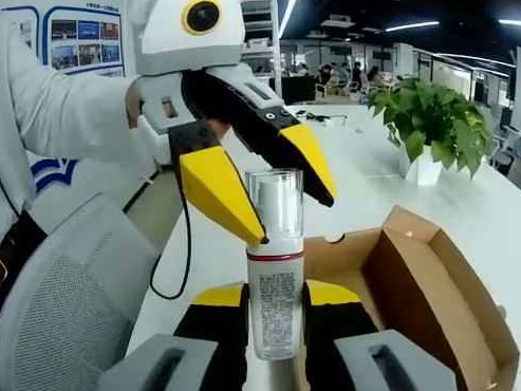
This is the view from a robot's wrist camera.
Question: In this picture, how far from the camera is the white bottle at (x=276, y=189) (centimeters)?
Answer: 10.4

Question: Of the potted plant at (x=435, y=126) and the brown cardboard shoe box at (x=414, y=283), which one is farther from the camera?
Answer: potted plant

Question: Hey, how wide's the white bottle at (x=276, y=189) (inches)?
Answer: 1.1

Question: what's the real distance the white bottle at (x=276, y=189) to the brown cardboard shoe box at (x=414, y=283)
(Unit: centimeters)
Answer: 22.7

